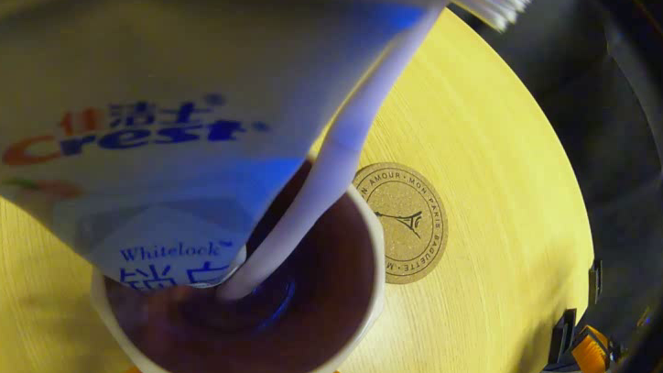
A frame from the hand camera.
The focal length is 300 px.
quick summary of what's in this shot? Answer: A Crest toothpaste tube and a white toothbrush are in a cup on a round yellow wood-look surface, with a round printed coaster beside it.
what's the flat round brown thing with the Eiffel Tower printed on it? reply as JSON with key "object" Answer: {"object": "coaster"}
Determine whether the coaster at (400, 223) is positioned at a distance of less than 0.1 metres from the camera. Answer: No
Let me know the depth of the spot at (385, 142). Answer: About 0.224 metres
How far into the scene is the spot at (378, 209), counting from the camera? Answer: About 0.201 metres
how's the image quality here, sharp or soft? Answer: It's a bit soft and blurry, with a blue tint on parts of the white items.
